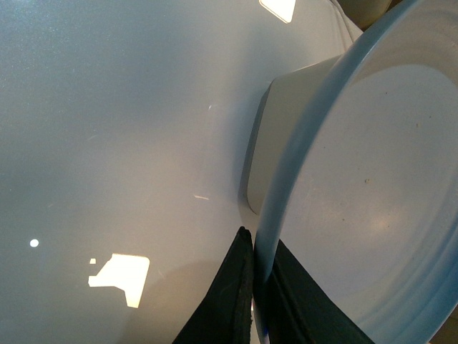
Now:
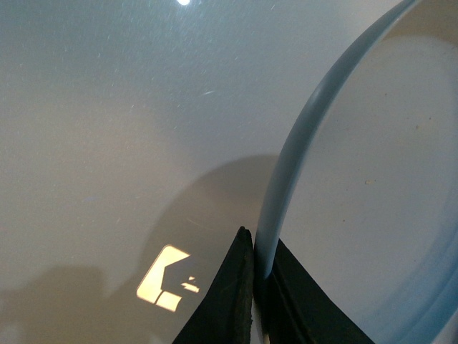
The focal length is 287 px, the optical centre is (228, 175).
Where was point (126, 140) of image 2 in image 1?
out of view
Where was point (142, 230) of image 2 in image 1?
out of view
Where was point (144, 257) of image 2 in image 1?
out of view
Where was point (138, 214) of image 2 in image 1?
out of view
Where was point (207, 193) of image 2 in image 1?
out of view
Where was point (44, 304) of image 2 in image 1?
out of view
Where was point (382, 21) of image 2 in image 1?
moved
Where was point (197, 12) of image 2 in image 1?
out of view
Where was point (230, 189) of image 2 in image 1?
out of view
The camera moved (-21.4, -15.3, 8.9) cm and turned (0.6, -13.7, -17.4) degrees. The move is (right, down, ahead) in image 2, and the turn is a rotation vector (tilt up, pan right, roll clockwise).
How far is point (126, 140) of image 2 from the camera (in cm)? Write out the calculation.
Match in image 1: out of view, so can't triangulate
Depth: about 19.6 cm
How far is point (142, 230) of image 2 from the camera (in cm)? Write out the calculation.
Match in image 1: out of view, so can't triangulate
Depth: about 20.7 cm
